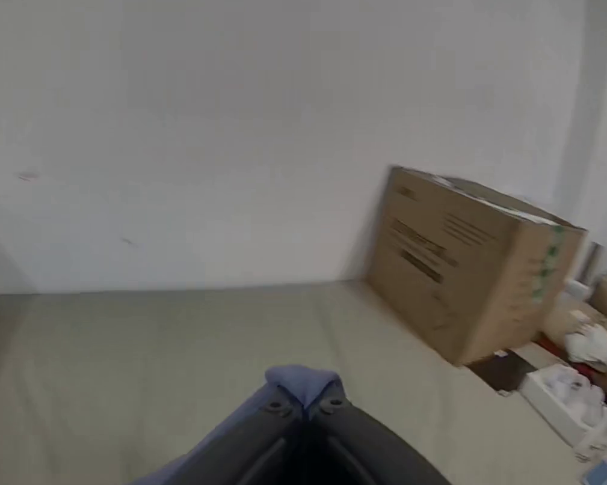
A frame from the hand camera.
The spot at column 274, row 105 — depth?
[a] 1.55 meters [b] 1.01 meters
b
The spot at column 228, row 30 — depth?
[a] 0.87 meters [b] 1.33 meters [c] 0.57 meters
a
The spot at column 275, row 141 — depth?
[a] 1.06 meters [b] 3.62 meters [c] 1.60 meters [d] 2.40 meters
a
